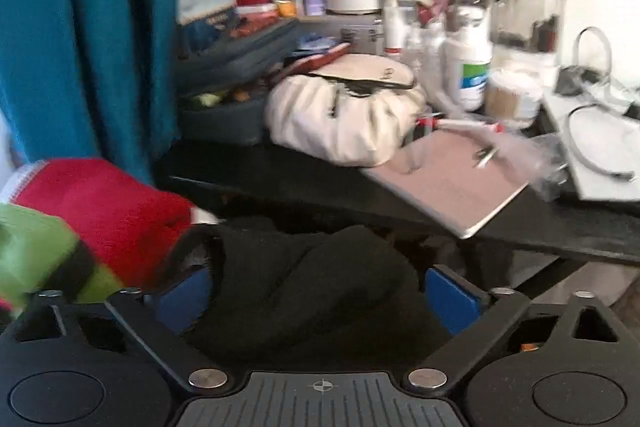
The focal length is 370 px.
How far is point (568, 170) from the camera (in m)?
0.449
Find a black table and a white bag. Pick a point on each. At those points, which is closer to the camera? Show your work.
Black table: at (510, 212), depth ≈ 43.1 cm
White bag: at (346, 117), depth ≈ 49.5 cm
Depths: 43.1 < 49.5
Answer: black table
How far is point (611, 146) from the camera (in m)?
0.455
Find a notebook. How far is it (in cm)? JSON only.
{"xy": [456, 182], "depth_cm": 47.7}
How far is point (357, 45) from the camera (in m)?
0.698
